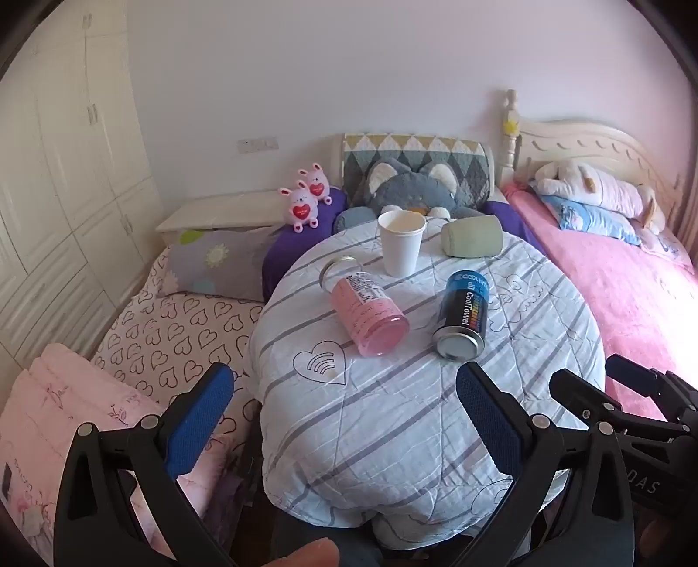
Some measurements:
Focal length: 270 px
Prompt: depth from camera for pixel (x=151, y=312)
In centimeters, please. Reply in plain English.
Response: In this image, the depth of pixel (x=151, y=312) is roughly 102.7 centimeters.

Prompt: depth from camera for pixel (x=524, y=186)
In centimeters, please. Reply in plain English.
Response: In this image, the depth of pixel (x=524, y=186) is roughly 108.6 centimeters.

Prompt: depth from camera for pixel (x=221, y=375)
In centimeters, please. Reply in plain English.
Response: In this image, the depth of pixel (x=221, y=375) is roughly 9.7 centimeters.

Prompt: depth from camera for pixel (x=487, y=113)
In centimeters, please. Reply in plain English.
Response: In this image, the depth of pixel (x=487, y=113) is roughly 95.9 centimeters.

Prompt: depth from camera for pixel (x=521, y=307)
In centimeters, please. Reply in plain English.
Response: In this image, the depth of pixel (x=521, y=307) is roughly 35.5 centimeters.

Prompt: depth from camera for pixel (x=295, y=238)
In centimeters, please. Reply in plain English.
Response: In this image, the depth of pixel (x=295, y=238) is roughly 82.4 centimeters.

